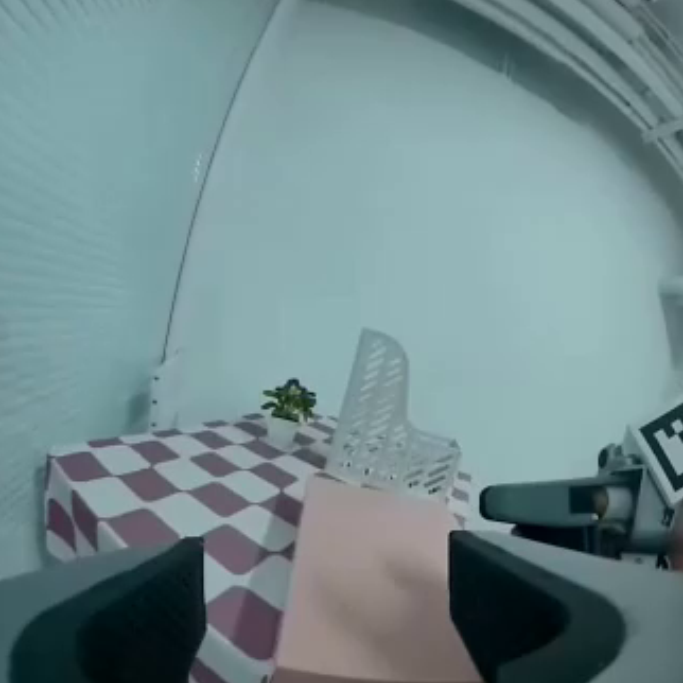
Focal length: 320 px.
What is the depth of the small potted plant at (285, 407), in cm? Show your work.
Physical size ≈ 14.2 cm
Endpoints: (267, 435), (301, 384)
Size in the image = √((301 − 267)² + (435 − 384)²) = 61 px
Distance = focal length × physical size ÷ size in the image = 320 × 14.2 ÷ 61 = 74.5 cm
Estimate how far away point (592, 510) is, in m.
0.17
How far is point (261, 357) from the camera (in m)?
1.08
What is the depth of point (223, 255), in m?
1.03
